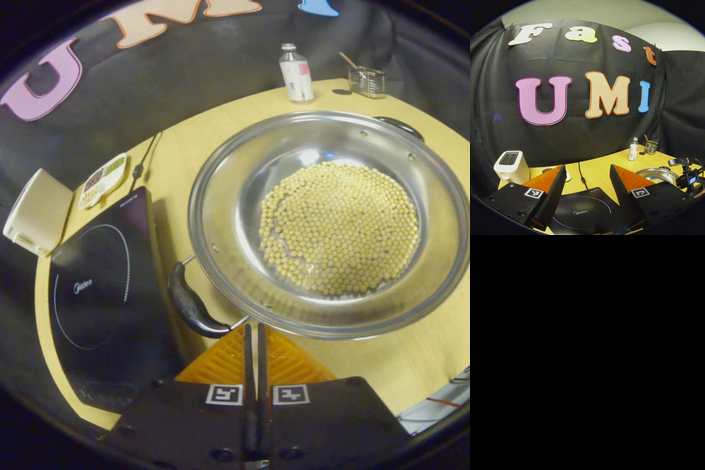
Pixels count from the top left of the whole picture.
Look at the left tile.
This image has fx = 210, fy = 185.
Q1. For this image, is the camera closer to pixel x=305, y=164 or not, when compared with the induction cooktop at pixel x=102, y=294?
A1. no

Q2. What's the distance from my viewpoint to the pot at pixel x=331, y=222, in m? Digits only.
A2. 0.207

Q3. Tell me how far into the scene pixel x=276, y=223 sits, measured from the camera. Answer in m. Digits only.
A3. 0.228

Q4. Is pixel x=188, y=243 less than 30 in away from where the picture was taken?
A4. yes

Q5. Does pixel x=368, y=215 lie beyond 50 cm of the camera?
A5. no

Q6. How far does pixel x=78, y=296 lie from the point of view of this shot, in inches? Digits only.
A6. 8.8

